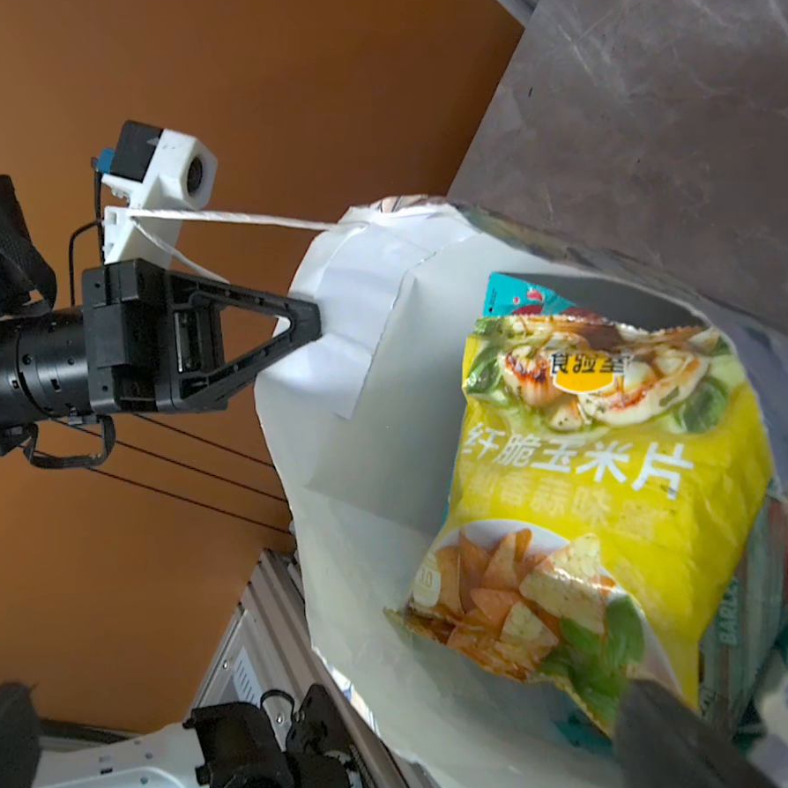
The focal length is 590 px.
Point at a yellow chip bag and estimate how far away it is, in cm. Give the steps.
Pixel: (582, 581)
Endpoints: (571, 696), (666, 329)
Size in pixels = √((666 − 571)² + (696 − 329)²) = 379 px
Real size ≈ 12.7 cm
Distance = focal length × real size / size in pixels = 590 × 12.7 / 379 = 19.8 cm
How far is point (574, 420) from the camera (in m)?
0.222
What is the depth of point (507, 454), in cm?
23.8
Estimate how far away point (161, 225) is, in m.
0.328
